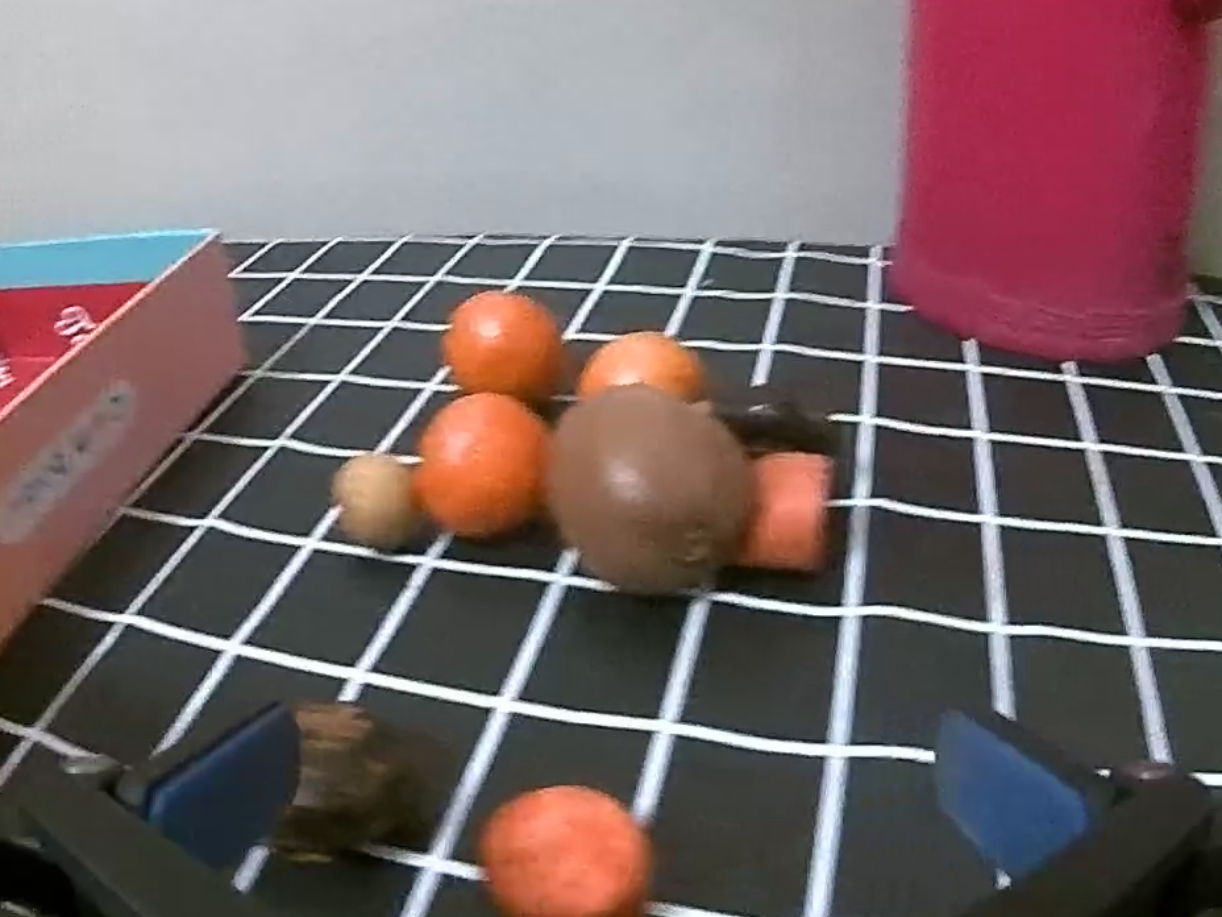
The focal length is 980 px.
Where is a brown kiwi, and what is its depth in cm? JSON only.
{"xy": [652, 486], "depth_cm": 23.7}
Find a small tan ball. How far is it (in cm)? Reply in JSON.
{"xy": [378, 500], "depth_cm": 26.9}
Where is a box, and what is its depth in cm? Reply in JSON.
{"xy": [26, 506], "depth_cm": 25.3}
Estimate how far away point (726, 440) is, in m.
0.249
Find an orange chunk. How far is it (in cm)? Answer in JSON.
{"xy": [790, 513], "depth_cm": 24.7}
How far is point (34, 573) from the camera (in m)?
0.258
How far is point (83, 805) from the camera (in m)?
0.076
